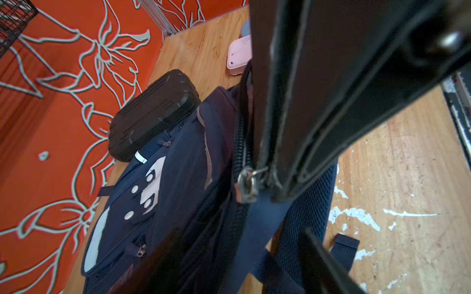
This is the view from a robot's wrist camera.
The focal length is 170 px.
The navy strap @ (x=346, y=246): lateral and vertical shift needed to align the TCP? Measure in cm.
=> Right by 13.8 centimetres, down by 11.9 centimetres
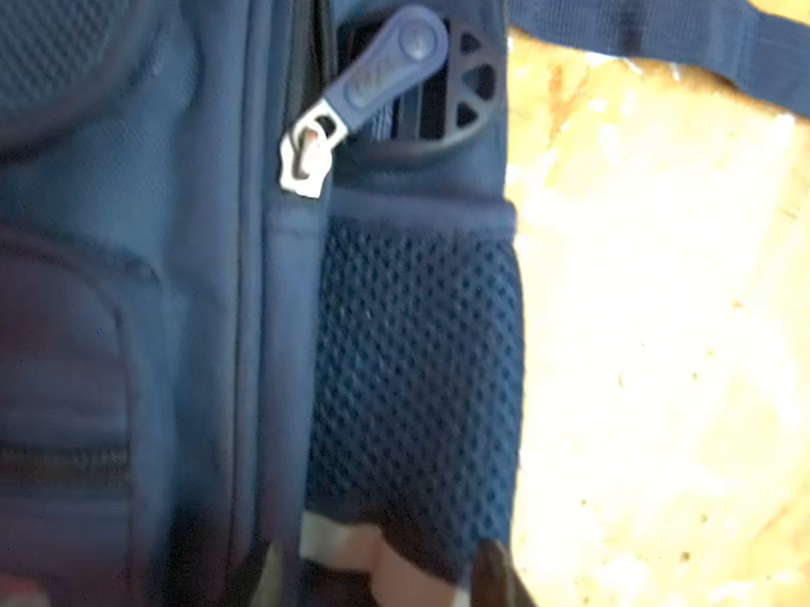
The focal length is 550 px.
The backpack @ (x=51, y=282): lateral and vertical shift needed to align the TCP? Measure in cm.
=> Left by 5.4 centimetres, up by 4.1 centimetres
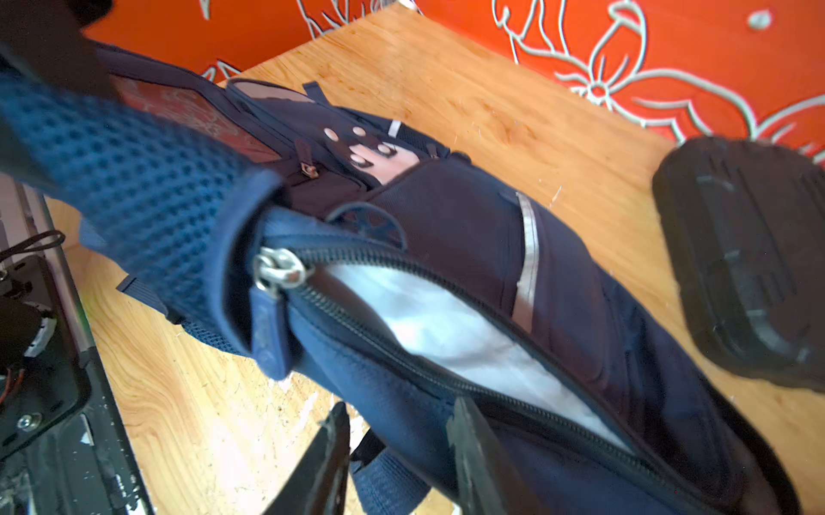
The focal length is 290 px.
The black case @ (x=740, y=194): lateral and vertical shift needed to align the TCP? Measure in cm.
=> Right by 34.5 centimetres, up by 0.3 centimetres
